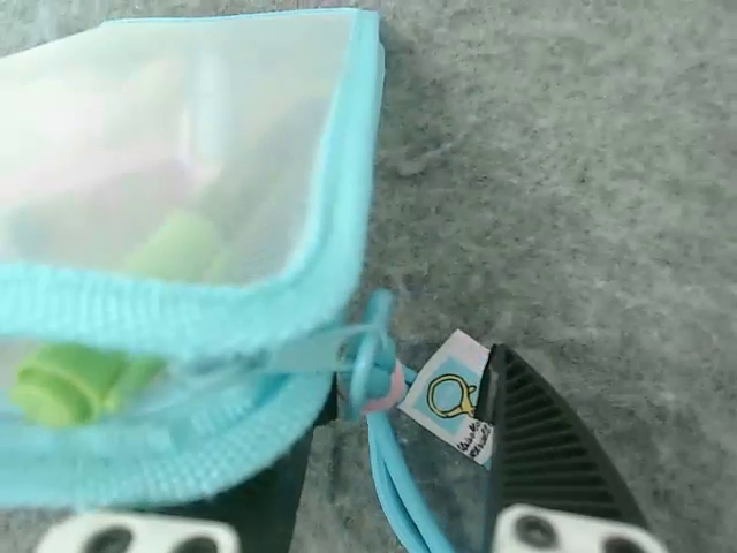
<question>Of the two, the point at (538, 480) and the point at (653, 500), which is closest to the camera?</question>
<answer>point at (538, 480)</answer>
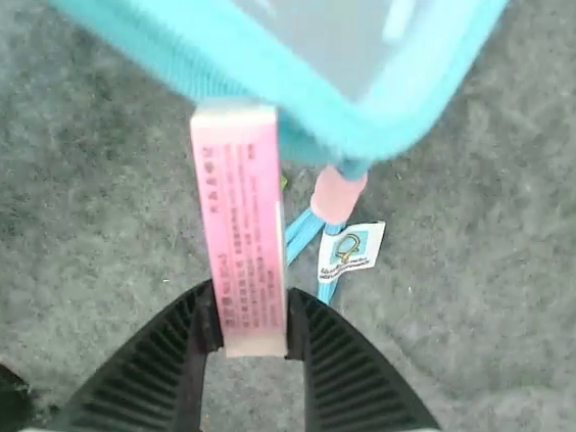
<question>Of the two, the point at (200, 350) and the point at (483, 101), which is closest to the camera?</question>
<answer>point at (200, 350)</answer>
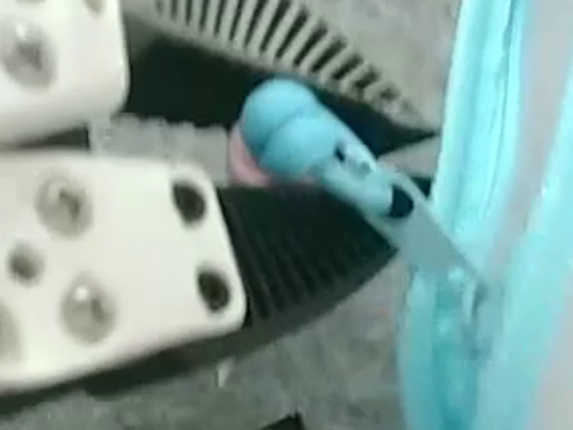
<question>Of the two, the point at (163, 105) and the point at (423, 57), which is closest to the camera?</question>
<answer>point at (163, 105)</answer>
